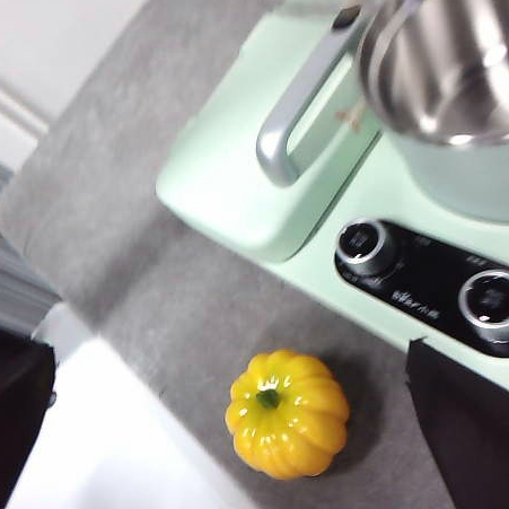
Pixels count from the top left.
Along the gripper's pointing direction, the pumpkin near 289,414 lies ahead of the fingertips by 6.0 in.
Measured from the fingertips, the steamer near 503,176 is 7.6 in away.
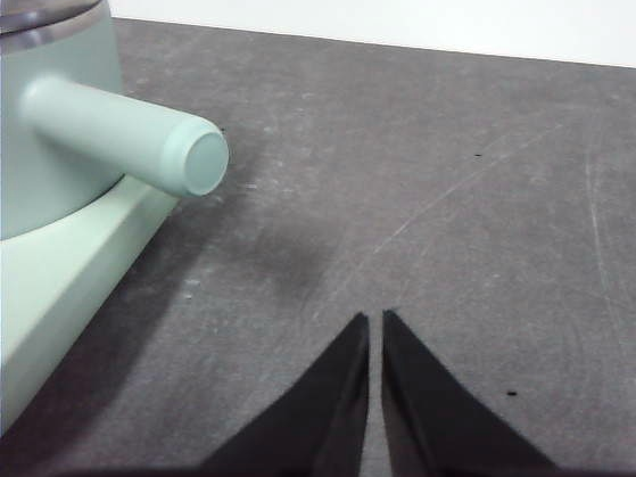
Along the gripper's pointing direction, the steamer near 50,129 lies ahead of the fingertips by 4.0 in.
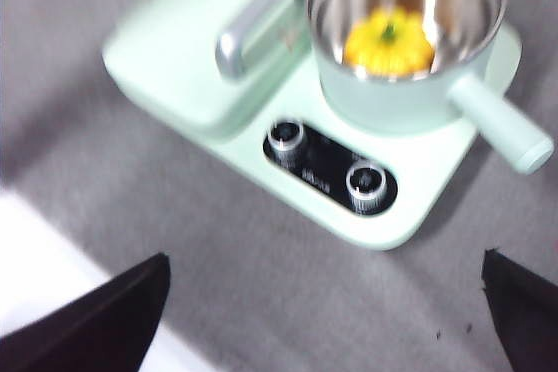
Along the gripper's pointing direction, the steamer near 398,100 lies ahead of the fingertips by 9.3 in.
